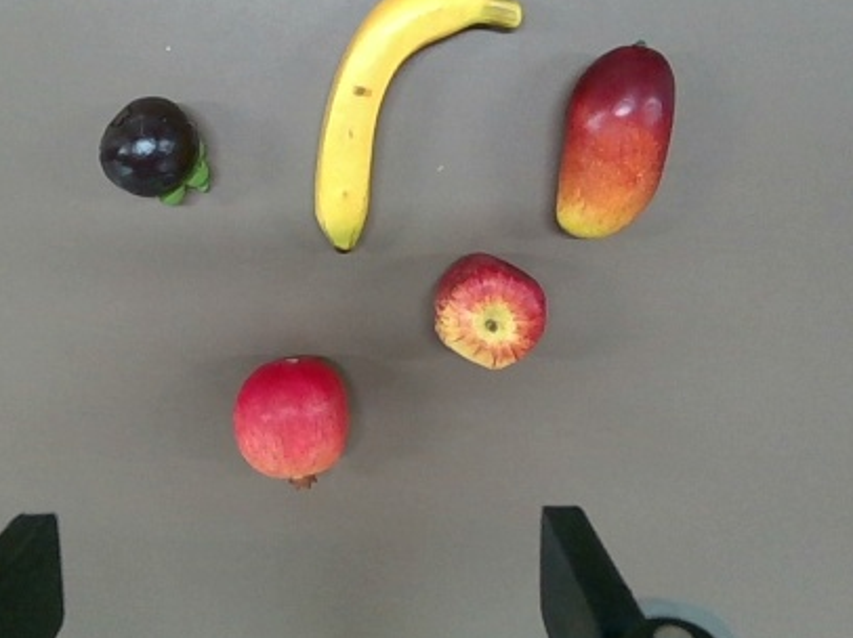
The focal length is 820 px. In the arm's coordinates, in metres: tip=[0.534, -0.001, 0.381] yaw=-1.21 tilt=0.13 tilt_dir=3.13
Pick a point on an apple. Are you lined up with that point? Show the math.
Apple: pixel (488, 301)
Spot straight below the gripper: (368, 199)
Gap right in the picture ~ 0.073 m
Gap up in the picture ~ -0.055 m
Picture right, in the arm's axes = (cos(yaw), sin(yaw)) = (cos(-1.21), sin(-1.21)) = (0.353, -0.936)
Picture up, in the arm's axes = (-sin(yaw), cos(yaw)) = (0.936, 0.353)
Move = gap right * picture right + gap up * picture up = 0.073 * (0.353, -0.936) + (-0.055) * (0.936, 0.353) = (-0.026, -0.088) m
Goal = tip + move = (0.534, -0.001) + (-0.026, -0.088) = (0.508, -0.089) m
Distance to move = sqrt((-0.026)**2 + (-0.088)**2) = 0.092 m
Lined up (within 0.02 m)? 0.092 >= 0.02, so no
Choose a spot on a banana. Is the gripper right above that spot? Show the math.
Banana: pixel (427, 11)
Spot straight below the gripper: (368, 199)
Gap right in the picture ~ 0.038 m
Gap up in the picture ~ 0.116 m
Picture right, in the arm's axes = (cos(yaw), sin(yaw)) = (cos(-1.21), sin(-1.21)) = (0.353, -0.936)
Picture up, in the arm's axes = (-sin(yaw), cos(yaw)) = (0.936, 0.353)
Move = gap right * picture right + gap up * picture up = 0.038 * (0.353, -0.936) + 0.116 * (0.936, 0.353) = (0.122, 0.005) m
Goal = tip + move = (0.534, -0.001) + (0.122, 0.005) = (0.656, 0.004) m
Distance to move = sqrt(0.122**2 + 0.005**2) = 0.122 m
Lined up (within 0.02 m)? 0.122 >= 0.02, so no
